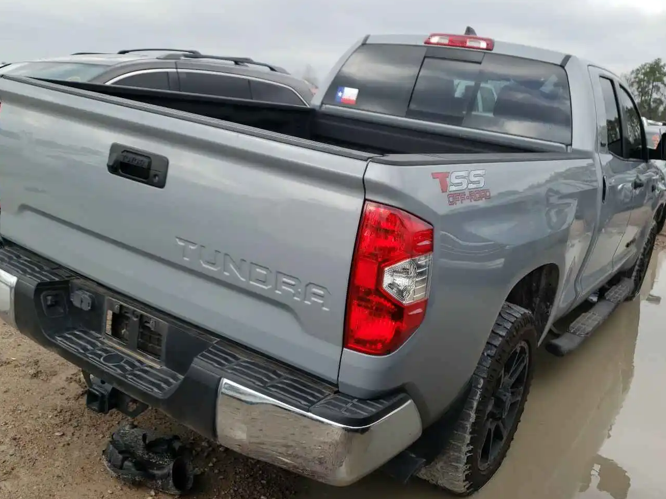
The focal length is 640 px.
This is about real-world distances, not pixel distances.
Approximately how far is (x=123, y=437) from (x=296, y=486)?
0.82 metres

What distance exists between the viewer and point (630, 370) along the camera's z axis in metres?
4.60

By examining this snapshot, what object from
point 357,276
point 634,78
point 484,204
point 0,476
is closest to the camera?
point 357,276

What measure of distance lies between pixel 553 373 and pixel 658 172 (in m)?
2.05

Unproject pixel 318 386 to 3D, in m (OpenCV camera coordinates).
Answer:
(-0.04, 0.44, 2.06)

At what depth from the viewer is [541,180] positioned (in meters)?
2.72

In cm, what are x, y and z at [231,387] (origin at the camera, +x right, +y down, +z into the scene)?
(-32, 44, 203)

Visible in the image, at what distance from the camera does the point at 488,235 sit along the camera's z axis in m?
2.27

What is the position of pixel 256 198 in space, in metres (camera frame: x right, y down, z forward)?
(-0.25, -0.16, 2.05)

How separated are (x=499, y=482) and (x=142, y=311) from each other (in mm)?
1921

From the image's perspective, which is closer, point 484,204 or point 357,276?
point 357,276

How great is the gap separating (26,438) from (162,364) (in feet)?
3.90

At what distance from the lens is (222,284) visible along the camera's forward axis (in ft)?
7.21

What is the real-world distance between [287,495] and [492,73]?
2.56 m

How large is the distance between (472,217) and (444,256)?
0.24 m

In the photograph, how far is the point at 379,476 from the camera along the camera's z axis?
311cm

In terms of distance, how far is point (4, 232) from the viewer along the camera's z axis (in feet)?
9.61

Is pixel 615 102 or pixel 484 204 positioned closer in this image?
pixel 484 204

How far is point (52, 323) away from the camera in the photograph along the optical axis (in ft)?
8.43

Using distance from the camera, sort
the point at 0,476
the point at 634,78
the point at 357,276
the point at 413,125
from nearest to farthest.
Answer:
the point at 357,276 < the point at 0,476 < the point at 413,125 < the point at 634,78

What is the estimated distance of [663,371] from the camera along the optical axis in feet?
15.0

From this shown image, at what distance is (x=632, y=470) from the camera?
330 cm
